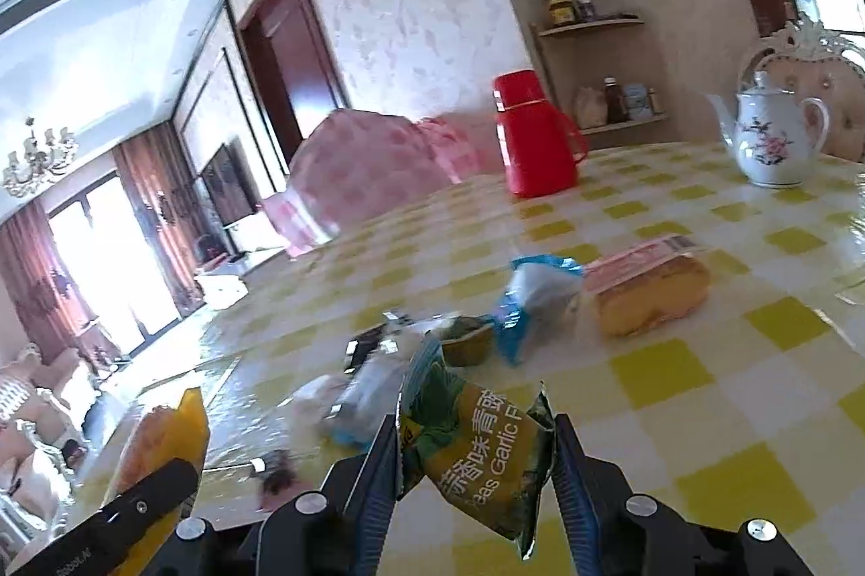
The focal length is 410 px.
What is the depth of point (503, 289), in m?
0.419
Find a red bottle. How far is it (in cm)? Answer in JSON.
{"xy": [542, 147], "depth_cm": 67.2}
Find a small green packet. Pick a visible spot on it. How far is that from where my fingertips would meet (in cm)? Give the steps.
Where the fingertips would meet: pixel (479, 438), depth: about 12.9 cm
Small green packet: pixel (486, 452), depth: about 10.2 cm
Forward = object depth - fingertip depth = 10.2 - 12.9 = -2.7 cm
Right of the fingertips: about 0.2 cm
Down from the fingertips: about -0.4 cm
Distance = sqrt(forward^2 + right^2 + down^2) = sqrt((-2.7)^2 + 0.2^2 + (-0.4)^2) = 2.7 cm
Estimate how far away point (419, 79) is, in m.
1.404
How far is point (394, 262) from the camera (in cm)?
62.3
